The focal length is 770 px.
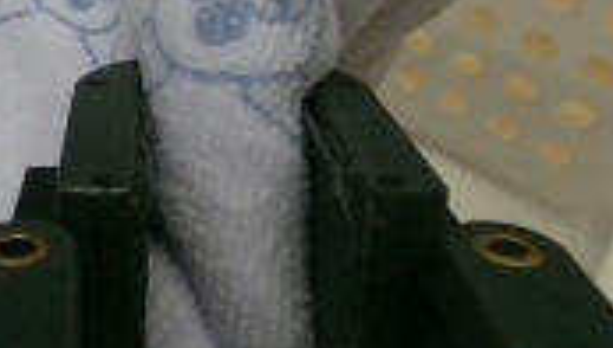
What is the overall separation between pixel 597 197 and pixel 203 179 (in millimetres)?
155

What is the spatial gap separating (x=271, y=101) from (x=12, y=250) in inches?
1.34

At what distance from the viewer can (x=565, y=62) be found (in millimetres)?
208

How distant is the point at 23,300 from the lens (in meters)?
0.060

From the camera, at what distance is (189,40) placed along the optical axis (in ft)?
0.287

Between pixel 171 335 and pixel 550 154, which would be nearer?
pixel 171 335

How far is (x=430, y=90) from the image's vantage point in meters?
0.236

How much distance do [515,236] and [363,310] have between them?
1.6cm

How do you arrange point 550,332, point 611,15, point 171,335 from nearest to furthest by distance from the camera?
point 550,332 → point 171,335 → point 611,15

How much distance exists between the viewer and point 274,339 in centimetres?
8.8

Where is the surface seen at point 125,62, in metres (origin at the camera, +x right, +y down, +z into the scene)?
(-0.023, -0.014, 0.096)

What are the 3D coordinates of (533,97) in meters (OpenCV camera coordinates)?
(0.058, -0.021, 0.219)

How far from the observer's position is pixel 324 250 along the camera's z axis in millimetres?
87

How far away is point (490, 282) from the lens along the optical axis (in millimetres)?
71

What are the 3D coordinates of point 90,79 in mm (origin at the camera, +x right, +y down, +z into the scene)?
(-26, -11, 91)

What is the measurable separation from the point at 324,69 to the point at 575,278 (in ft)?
0.121

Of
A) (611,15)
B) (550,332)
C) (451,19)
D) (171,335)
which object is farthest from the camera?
(451,19)

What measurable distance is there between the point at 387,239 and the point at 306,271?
0.016 m

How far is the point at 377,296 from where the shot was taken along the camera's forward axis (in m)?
0.080

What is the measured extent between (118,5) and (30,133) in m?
0.025

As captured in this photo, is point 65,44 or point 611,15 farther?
point 611,15

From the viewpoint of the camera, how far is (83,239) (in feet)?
0.237

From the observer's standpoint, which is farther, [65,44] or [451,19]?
[451,19]
